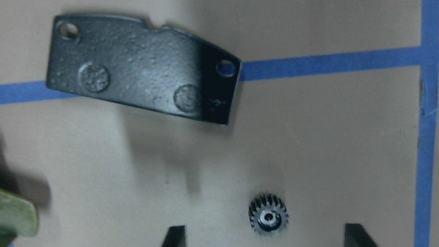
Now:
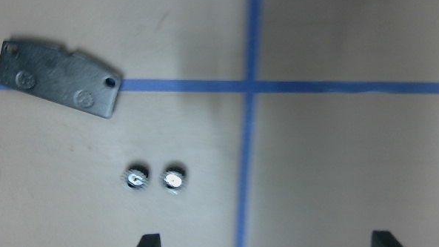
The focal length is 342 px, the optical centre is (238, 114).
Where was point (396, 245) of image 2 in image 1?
on the gripper
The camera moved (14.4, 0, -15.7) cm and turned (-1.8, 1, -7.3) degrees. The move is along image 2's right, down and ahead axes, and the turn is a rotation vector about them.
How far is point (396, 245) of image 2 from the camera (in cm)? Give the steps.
Same point in image 1: it moves with the camera, so can't triangulate
Depth ≈ 12.9 cm
